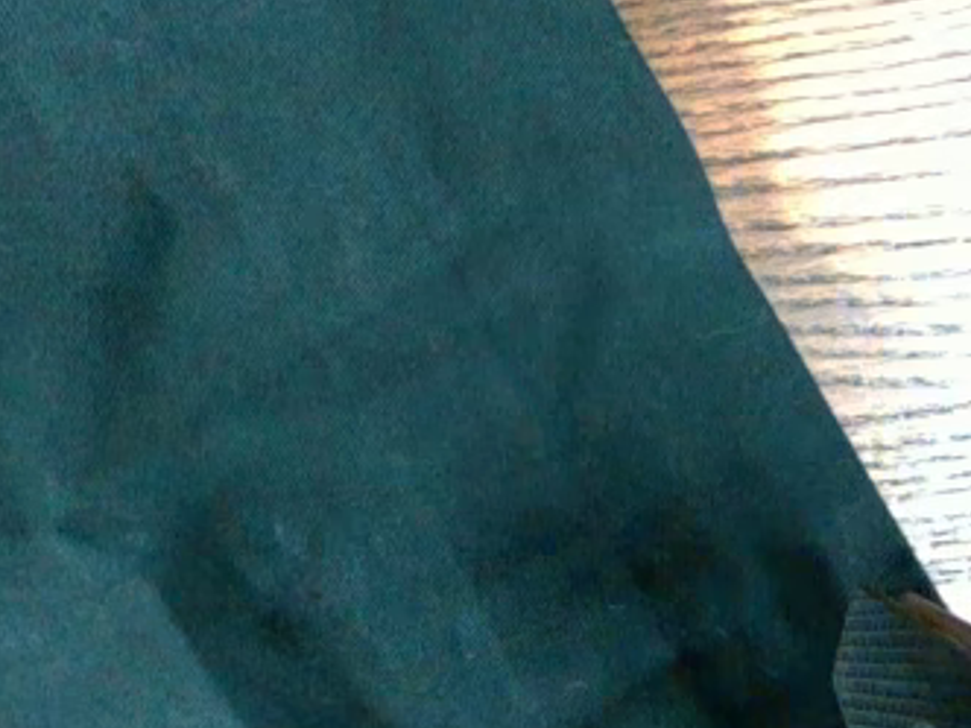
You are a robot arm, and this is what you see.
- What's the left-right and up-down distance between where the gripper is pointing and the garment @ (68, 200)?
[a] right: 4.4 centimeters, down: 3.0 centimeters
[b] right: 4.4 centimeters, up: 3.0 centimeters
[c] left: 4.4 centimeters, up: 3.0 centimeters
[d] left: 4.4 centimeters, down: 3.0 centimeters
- [c] left: 4.4 centimeters, up: 3.0 centimeters
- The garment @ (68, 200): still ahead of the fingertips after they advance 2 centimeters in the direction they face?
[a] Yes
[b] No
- [a] Yes
